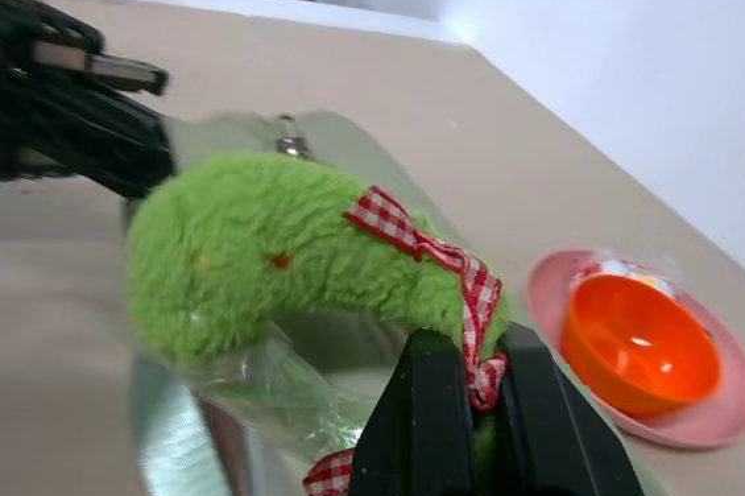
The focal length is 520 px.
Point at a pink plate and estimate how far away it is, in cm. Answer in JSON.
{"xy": [714, 424], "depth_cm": 37.8}
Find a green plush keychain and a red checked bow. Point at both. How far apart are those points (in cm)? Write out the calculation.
Green plush keychain: at (251, 239), depth: about 8.4 cm
Red checked bow: at (376, 213), depth: about 8.9 cm
Difference in the image plane: about 2.1 cm
Depth difference = 8.9 - 8.4 = 0.5 cm
Straight-line distance = sqrt(difference in the image plane^2 + depth difference^2) = sqrt(2.1^2 + 0.5^2) = 2.2 cm
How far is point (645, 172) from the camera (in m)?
0.683
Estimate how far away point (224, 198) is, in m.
0.085
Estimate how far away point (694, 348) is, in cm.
37.2
